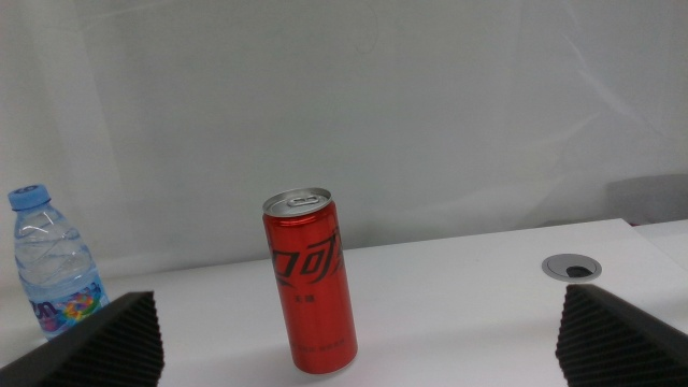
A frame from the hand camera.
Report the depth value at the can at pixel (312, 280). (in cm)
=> Approximately 36.0 centimetres.
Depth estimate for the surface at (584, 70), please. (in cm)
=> Approximately 57.6 centimetres.
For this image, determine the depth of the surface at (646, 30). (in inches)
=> Approximately 22.2 inches.
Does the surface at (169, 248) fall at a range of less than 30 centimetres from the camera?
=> No.
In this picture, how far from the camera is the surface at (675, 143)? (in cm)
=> Approximately 61.8 centimetres.
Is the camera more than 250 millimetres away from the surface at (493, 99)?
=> Yes.
